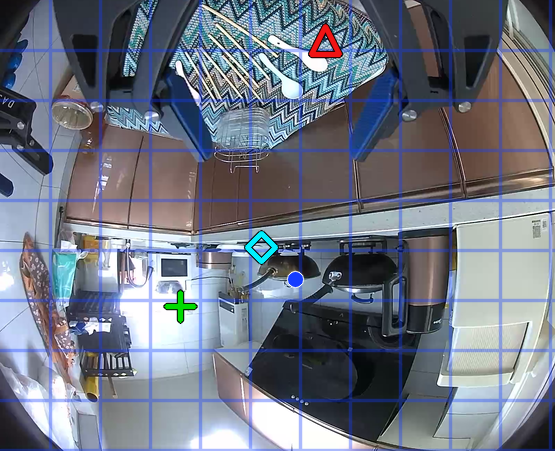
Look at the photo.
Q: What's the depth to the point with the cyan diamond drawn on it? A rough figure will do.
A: 148cm
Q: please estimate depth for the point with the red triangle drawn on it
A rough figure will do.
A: 29cm
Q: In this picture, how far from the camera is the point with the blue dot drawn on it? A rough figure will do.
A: 96cm
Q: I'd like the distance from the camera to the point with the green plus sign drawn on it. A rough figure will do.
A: 171cm
